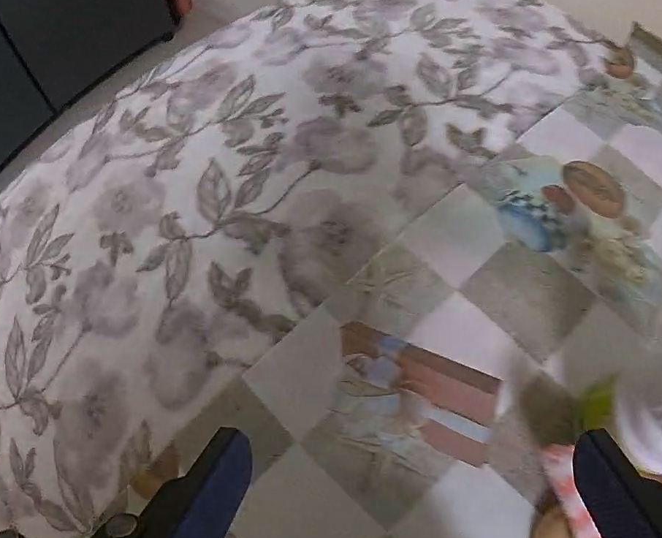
> If you stretched a string from the surface at (x=25, y=325) straight to the floral cover at (x=178, y=205), how long would it be?
Approximately 15.3 centimetres.
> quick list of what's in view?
floral cloth, checkered printed mat, gripper fingers, dark cabinet-like object
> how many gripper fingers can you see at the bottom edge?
Two gripper fingers are visible.
> what's the gap in depth from the surface at (x=550, y=530) to the surface at (x=161, y=440)
It's 5.7 centimetres deeper.
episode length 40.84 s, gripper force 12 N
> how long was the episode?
40.84 s
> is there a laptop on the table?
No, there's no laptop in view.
> How much farther away does the floral cover at (x=178, y=205) sit than the surface at (x=423, y=505)?
About 10.6 centimetres.
